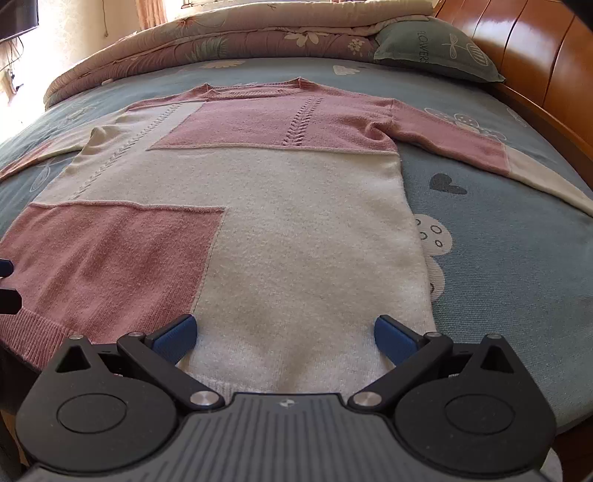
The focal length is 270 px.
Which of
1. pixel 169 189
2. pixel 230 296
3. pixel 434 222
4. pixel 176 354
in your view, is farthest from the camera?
pixel 169 189

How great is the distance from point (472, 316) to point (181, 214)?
0.735 ft

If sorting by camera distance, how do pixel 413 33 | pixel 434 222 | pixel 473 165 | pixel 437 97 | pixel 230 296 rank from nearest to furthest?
pixel 230 296
pixel 434 222
pixel 473 165
pixel 437 97
pixel 413 33

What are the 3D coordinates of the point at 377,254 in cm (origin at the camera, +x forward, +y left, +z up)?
(17.7, -6.0, 0.0)

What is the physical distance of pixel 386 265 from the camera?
170 mm

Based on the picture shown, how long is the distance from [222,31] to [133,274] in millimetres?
1021

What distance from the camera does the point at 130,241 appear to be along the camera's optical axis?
0.190 metres

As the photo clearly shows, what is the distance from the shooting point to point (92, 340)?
136mm

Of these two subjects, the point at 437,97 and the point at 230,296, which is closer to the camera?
the point at 230,296

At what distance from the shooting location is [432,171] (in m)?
0.252

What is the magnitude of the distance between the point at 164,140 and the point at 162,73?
2.168ft

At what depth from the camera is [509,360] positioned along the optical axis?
0.198 ft

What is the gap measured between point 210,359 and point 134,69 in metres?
1.220

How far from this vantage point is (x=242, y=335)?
145 millimetres

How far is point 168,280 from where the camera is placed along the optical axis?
6.63 inches

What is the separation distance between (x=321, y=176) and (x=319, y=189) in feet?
0.064

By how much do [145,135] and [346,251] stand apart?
0.329 metres

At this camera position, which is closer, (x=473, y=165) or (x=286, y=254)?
(x=286, y=254)

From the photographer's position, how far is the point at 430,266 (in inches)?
6.89

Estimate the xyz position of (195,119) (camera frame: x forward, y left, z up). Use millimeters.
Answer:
(349, 131, 194)

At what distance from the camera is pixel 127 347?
7.6 centimetres

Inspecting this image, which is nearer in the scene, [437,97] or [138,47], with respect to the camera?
[437,97]

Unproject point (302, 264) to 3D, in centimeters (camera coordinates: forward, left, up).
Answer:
(17.3, -1.0, -0.6)
